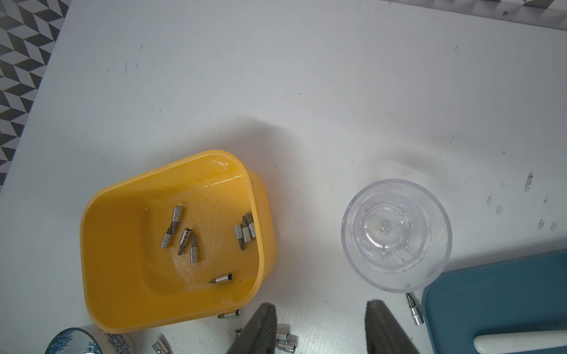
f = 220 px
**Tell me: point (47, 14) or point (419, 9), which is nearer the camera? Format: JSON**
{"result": "point (419, 9)"}

